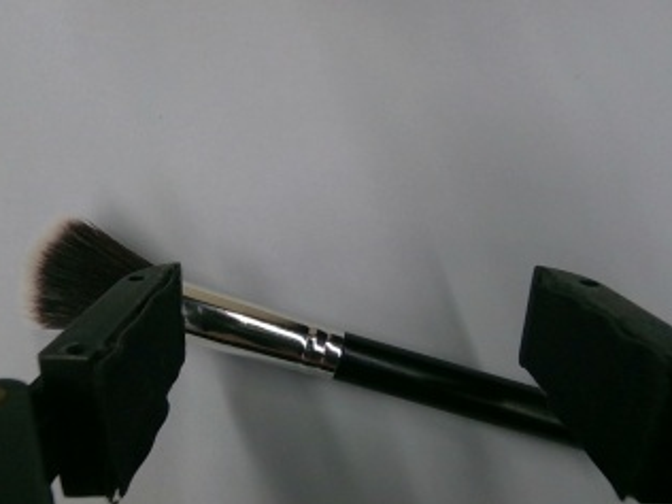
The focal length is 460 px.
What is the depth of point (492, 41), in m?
0.140
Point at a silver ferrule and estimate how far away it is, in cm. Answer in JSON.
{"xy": [243, 330], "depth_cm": 11.2}
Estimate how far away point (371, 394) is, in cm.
11.8
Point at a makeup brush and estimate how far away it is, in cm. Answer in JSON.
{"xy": [84, 260], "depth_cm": 10.7}
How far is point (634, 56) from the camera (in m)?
0.142
